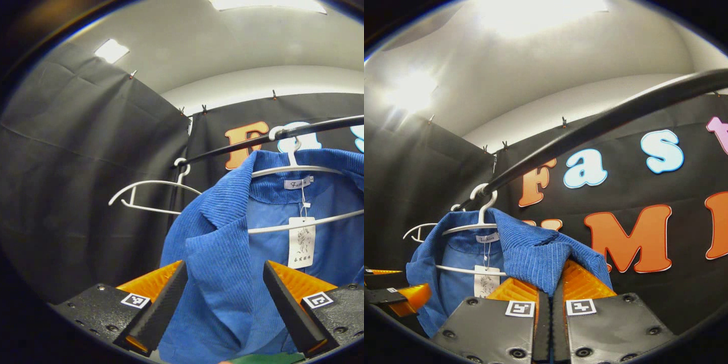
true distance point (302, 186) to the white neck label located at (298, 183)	0.7 centimeters.
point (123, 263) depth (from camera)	66.8 centimeters.
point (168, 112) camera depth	103.9 centimeters.
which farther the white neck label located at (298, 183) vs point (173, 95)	Point (173, 95).
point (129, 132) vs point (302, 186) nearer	Point (302, 186).
